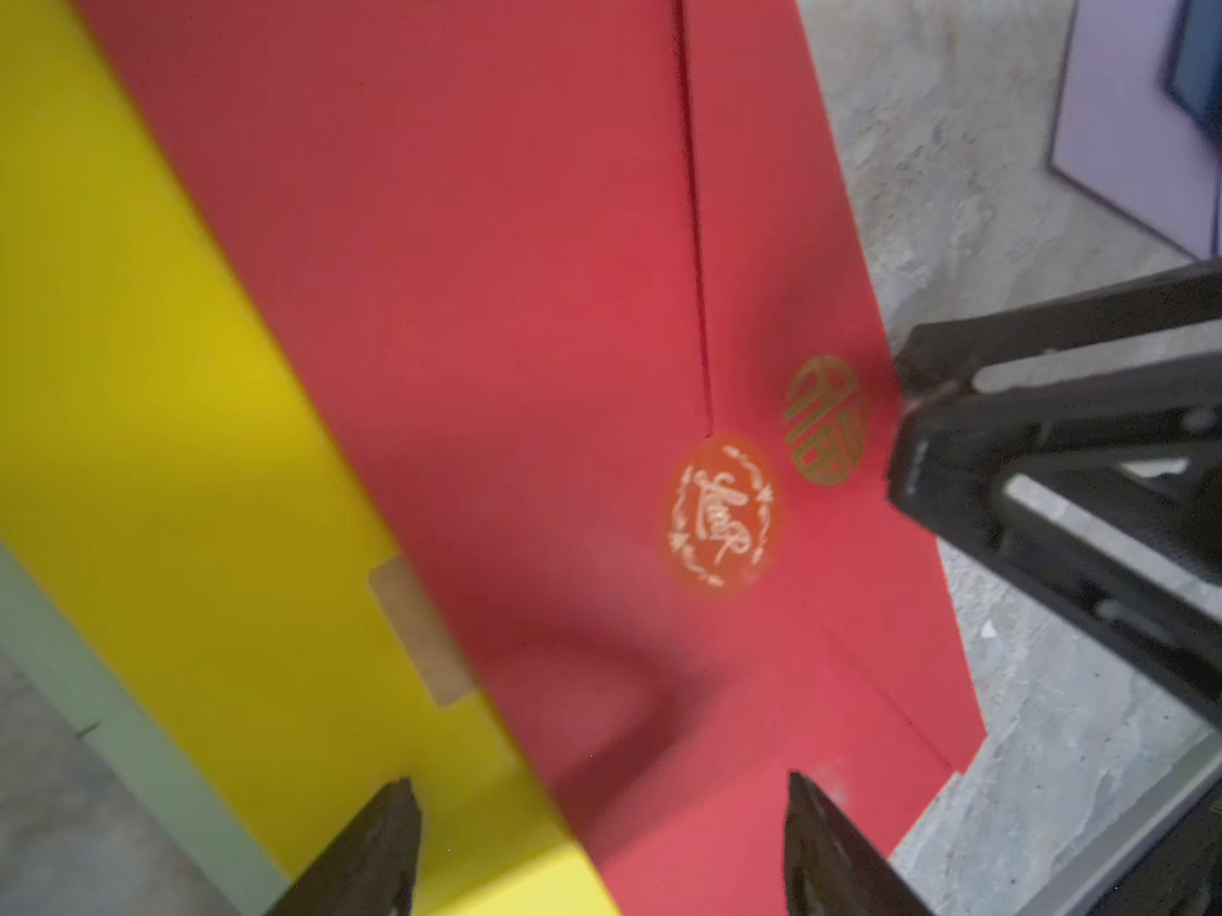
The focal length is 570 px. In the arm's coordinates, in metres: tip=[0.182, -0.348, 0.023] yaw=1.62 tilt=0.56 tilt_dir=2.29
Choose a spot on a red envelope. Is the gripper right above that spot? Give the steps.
Red envelope: at (501, 148)
Where the gripper would land: (569, 744)
Error right in the picture ~ -0.011 m
Error up in the picture ~ 0.098 m
Picture right, in the arm's axes = (cos(yaw), sin(yaw)) = (cos(1.62), sin(1.62)) = (-0.049, 0.999)
Picture up, in the arm's axes = (-sin(yaw), cos(yaw)) = (-0.999, -0.049)
Move = error right * picture right + error up * picture up = -0.011 * (-0.049, 0.999) + 0.098 * (-0.999, -0.049) = (-0.097, -0.016) m
Goal = tip + move = (0.182, -0.348) + (-0.097, -0.016) = (0.085, -0.364) m
Length of the move = sqrt((-0.097)**2 + (-0.016)**2) = 0.098 m
Lined up (within 0.02 m)? 0.098 >= 0.02, so no
